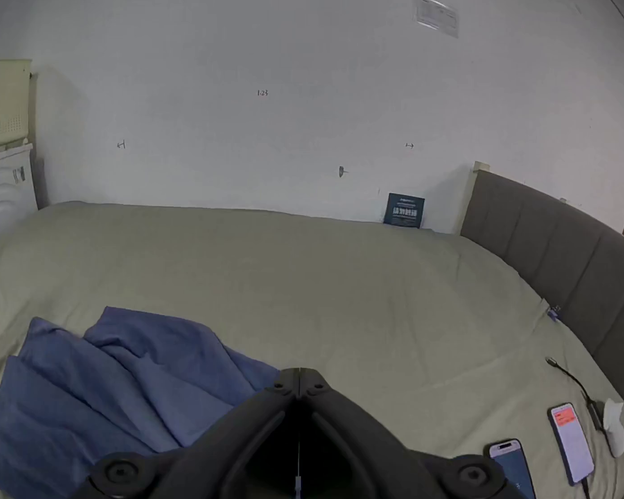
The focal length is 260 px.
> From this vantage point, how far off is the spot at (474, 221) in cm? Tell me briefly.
Approximately 92.7 cm.
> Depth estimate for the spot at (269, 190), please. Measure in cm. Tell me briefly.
The camera is 101.6 cm from the spot at (269, 190).
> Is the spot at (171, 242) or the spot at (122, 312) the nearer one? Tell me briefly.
It's the spot at (122, 312).
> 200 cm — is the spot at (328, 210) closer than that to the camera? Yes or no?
Yes.
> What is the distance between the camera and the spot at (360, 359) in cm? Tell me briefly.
The spot at (360, 359) sits about 37.1 cm away.
